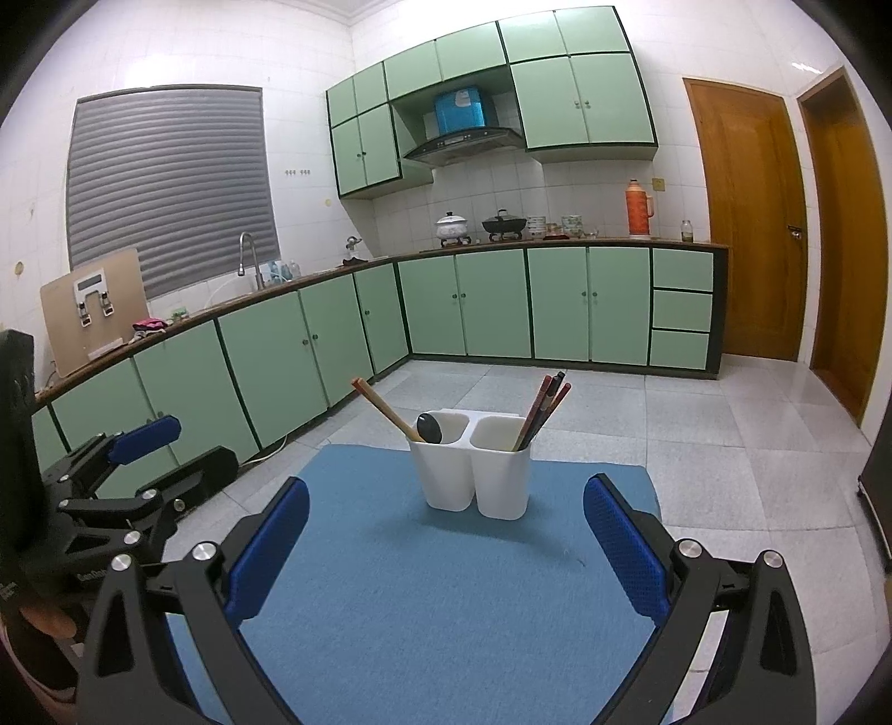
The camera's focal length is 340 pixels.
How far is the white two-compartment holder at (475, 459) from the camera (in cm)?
41.7
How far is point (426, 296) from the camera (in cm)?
232.5
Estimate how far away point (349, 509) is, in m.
0.474
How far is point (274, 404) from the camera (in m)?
1.565
